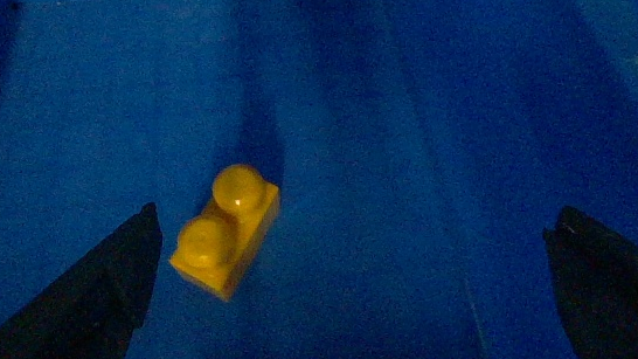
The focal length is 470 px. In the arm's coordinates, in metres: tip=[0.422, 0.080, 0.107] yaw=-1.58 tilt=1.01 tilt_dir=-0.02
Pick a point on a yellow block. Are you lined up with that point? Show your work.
Yellow block: pixel (221, 242)
Where the gripper would land if lowered straight down: (325, 315)
Offset right in the picture ≈ -0.051 m
Offset up in the picture ≈ 0.030 m
Picture right, in the arm's axes = (cos(yaw), sin(yaw)) = (cos(-1.58), sin(-1.58)) = (-0.009, -1.000)
Picture up, in the arm's axes = (-sin(yaw), cos(yaw)) = (1.000, -0.009)
Move = offset right × picture right + offset up × picture up = -0.051 × (-0.009, -1.000) + 0.030 × (1.000, -0.009) = (0.030, 0.051) m
Goal = tip + move = (0.422, 0.080) + (0.030, 0.051) = (0.452, 0.131) m
Distance to move = √(0.030² + 0.051²) = 0.059 m
Lined up (within 0.02 m)? 0.059 ≥ 0.02, so no
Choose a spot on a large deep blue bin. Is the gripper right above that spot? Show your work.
Large deep blue bin: pixel (372, 18)
Where the gripper would land if lowered straight down: (325, 315)
Offset right in the picture ≈ 0.046 m
Offset up in the picture ≈ 0.224 m
Picture right, in the arm's axes = (cos(yaw), sin(yaw)) = (cos(-1.58), sin(-1.58)) = (-0.009, -1.000)
Picture up, in the arm's axes = (-sin(yaw), cos(yaw)) = (1.000, -0.009)
Move = offset right × picture right + offset up × picture up = 0.046 × (-0.009, -1.000) + 0.224 × (1.000, -0.009) = (0.224, -0.048) m
Goal = tip + move = (0.422, 0.080) + (0.224, -0.048) = (0.646, 0.032) m
Distance to move = √(0.224² + (-0.048)²) = 0.229 m
Lined up (within 0.02 m)? 0.229 ≥ 0.02, so no
